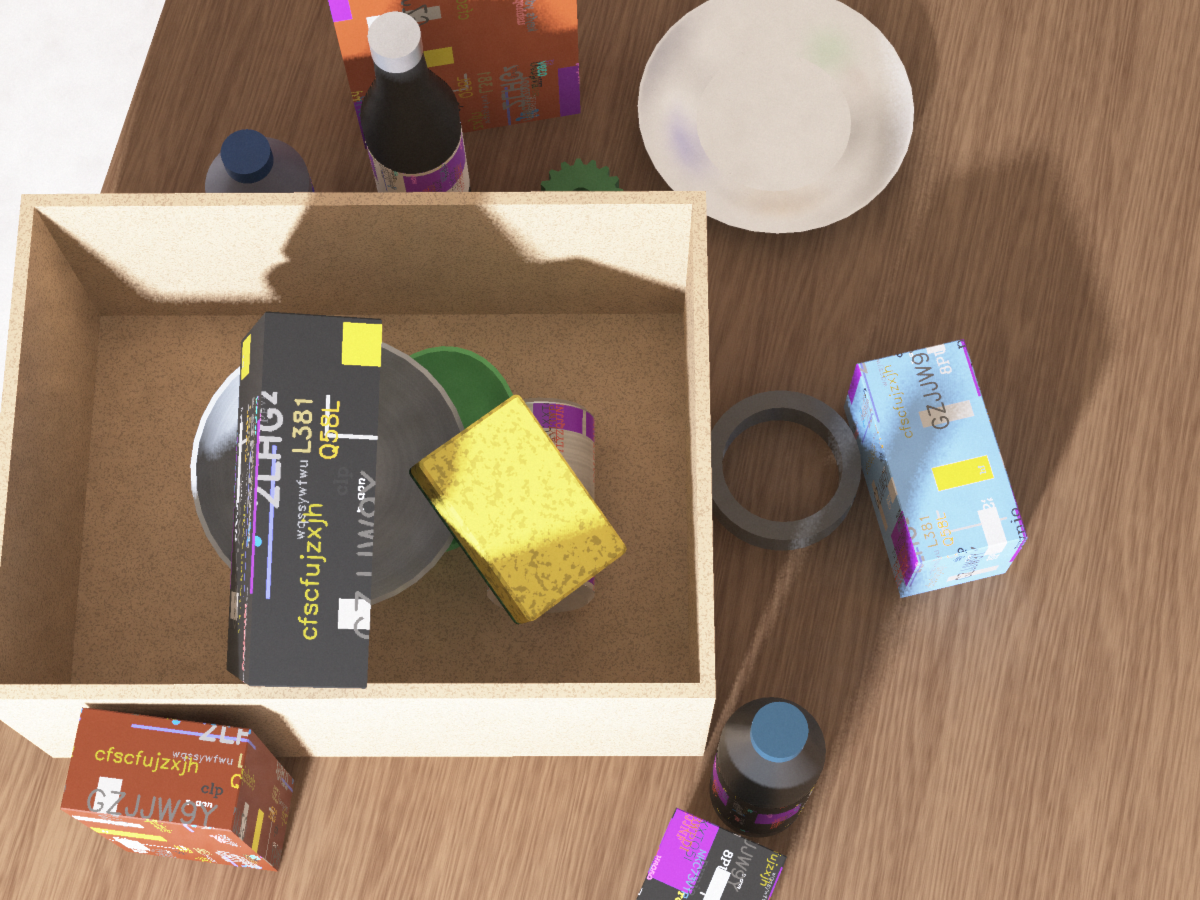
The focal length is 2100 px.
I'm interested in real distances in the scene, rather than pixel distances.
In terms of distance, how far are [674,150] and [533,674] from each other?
0.366 m

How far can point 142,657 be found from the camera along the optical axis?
4.301 ft

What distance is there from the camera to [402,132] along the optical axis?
1.255 metres

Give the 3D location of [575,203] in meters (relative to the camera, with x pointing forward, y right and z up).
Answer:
(1.225, -0.014, 0.143)

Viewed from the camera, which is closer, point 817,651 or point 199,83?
point 817,651

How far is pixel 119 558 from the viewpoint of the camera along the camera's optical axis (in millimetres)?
1332

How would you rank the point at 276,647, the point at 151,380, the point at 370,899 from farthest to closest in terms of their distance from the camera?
the point at 151,380
the point at 370,899
the point at 276,647

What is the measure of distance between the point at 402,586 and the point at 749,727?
0.241 meters

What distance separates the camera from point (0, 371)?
7.409ft

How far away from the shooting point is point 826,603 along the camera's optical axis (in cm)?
132.2

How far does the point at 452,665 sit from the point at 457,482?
159mm

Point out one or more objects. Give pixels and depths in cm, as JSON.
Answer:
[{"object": "sponge", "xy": [517, 510], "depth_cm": 120.5}]

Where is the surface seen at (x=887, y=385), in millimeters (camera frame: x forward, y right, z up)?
(1284, 175, 39)

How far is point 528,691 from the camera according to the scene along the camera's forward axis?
3.715 ft

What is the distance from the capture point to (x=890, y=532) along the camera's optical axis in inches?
51.41

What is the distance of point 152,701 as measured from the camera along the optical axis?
1138 mm

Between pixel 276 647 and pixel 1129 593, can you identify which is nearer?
pixel 276 647

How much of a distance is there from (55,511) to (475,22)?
1.290 ft
